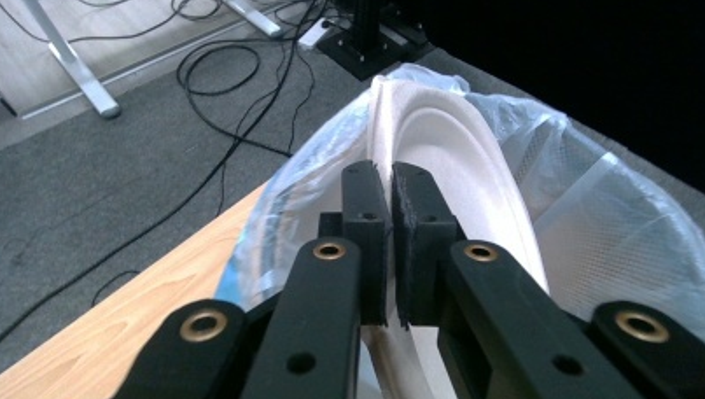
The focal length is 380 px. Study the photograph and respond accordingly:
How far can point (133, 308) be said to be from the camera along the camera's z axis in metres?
0.431

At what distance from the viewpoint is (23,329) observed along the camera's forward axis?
0.999 metres

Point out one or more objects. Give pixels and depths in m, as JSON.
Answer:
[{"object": "plate", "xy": [460, 156], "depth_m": 0.194}, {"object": "bag", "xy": [599, 228], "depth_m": 0.245}]

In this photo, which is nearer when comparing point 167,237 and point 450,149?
point 450,149

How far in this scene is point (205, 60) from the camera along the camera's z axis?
1.600m

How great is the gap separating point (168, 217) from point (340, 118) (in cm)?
112.3

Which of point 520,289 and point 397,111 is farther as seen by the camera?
point 397,111

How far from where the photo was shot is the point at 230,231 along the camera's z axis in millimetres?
489

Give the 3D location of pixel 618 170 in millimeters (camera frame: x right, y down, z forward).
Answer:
(160, -17, 224)

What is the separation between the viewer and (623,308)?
0.210 feet

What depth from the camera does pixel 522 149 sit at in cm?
25.5

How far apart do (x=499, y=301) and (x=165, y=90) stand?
1.684 m

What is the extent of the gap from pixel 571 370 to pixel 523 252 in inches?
6.09

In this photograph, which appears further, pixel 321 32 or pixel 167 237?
pixel 321 32

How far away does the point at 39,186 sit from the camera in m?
1.236

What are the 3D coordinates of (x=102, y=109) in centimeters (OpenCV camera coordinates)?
(-90.4, -32.6, 137.9)

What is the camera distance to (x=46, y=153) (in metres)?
1.308

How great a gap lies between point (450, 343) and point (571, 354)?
0.029 metres
